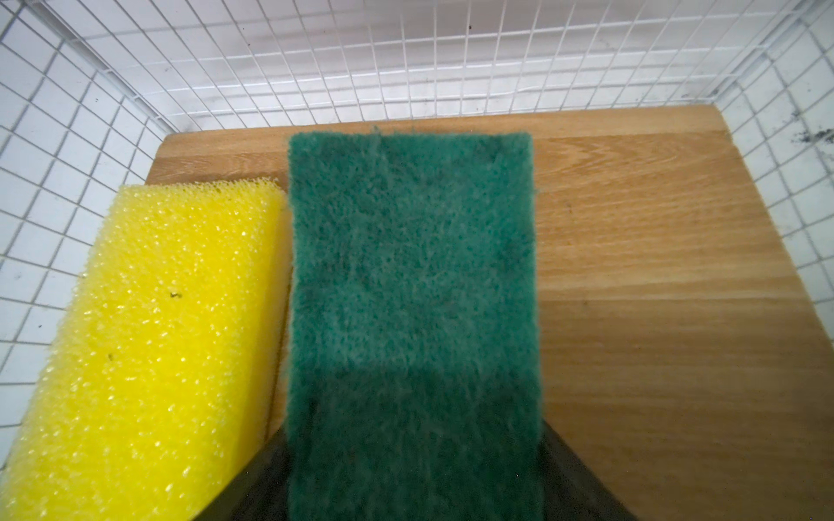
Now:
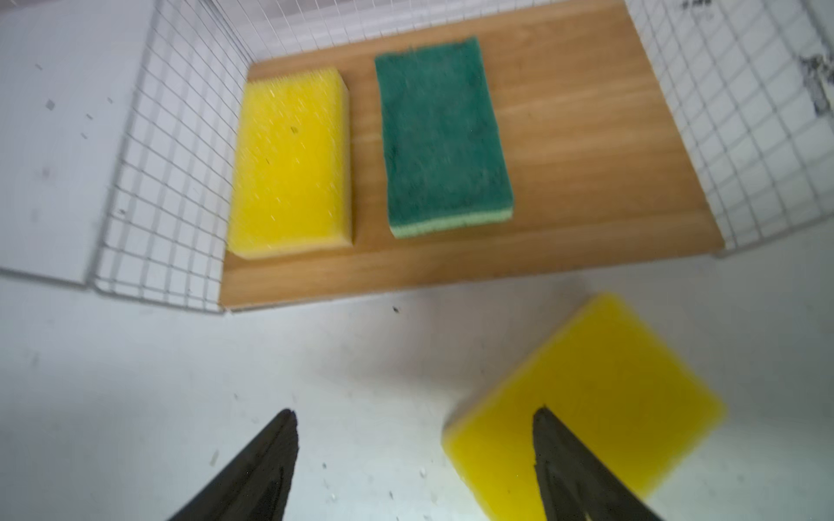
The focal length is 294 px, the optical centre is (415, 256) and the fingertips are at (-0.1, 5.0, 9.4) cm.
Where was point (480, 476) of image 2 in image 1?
out of view
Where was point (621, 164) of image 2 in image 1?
[751, 433]
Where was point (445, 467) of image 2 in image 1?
out of view
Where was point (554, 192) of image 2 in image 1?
[630, 475]
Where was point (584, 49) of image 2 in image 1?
[671, 195]
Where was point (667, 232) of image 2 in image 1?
out of view
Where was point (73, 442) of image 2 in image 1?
out of view
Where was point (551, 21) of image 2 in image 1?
[615, 139]
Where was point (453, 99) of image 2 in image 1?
[460, 296]
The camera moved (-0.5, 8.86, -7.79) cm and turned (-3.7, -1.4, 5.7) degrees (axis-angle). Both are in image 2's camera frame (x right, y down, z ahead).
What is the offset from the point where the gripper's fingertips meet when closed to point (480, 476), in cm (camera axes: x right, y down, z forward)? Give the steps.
Match in image 1: out of view, so can't triangulate
Depth ≈ 13.8 cm
Right of the camera ≈ 3.1 cm
Down from the camera ≈ 9.7 cm
From the fingertips = (right, down, depth) − fingertips = (3.1, 9.7, 13.8) − (-0.1, 5.0, 9.4) = (3.2, 4.7, 4.4) cm
Between the fingers? no
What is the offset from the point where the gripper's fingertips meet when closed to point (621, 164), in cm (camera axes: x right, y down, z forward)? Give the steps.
Match in image 1: (751, 433)
Lens distortion: small
Corrected for the turn = (751, 433) rotated by (3.7, 1.4, -5.7) degrees = (772, 379)
Disparity in y = 379 − 164 = 215 px
Pixels from centre = 379 − 256 = 123 px
Depth = (focal length × move down − pixels from centre × move ahead) ÷ disparity = (294 × 8.86 − 123 × (-7.79)) ÷ 215 = (2604.84 − (-958.17)) ÷ 215 = 3563.01 ÷ 215 = 16.6 cm
Right of the camera ≈ 11.7 cm
Down from the camera ≈ -4.9 cm
From the fingertips = (right, down, depth) − fingertips = (11.7, -4.9, 16.6) − (-0.1, 5.0, 9.4) = (11.8, -9.9, 7.2) cm
Between the fingers? no
